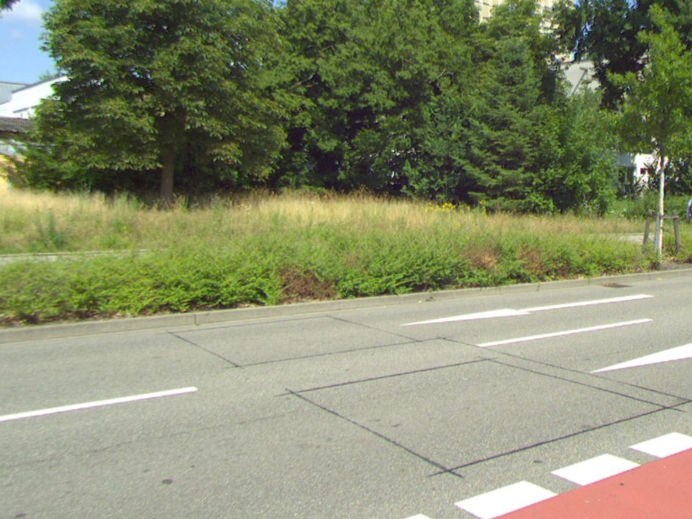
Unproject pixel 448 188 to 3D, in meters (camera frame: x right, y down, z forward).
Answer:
(4.29, -2.84, 30.24)

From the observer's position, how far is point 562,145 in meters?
26.4

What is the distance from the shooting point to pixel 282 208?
2123 cm

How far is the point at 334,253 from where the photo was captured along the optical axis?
1069 centimetres

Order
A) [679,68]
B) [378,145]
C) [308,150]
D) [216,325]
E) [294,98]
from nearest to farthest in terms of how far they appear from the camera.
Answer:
[216,325] < [679,68] < [294,98] < [378,145] < [308,150]

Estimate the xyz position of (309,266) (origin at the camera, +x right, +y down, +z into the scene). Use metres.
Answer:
(-0.48, 0.09, 10.39)

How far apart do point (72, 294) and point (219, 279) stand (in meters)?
1.70

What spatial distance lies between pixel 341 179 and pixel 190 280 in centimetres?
2097

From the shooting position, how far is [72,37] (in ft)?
62.4

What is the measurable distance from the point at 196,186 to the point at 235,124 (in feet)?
23.3

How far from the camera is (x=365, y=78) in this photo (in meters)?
30.5

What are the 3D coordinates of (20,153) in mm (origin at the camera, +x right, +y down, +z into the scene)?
(-11379, -3674, 27679)

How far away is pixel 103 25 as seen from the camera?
65.4 ft

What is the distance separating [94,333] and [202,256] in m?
1.83

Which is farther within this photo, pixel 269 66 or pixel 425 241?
pixel 269 66

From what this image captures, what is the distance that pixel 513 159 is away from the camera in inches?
1058

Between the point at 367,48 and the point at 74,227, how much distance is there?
1566 centimetres

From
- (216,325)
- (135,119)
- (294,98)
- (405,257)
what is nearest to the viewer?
(216,325)

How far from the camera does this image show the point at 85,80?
68.0 feet

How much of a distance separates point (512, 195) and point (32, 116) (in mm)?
16093

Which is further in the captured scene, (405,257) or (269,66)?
(269,66)

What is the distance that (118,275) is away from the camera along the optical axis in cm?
948

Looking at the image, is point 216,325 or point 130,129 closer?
point 216,325
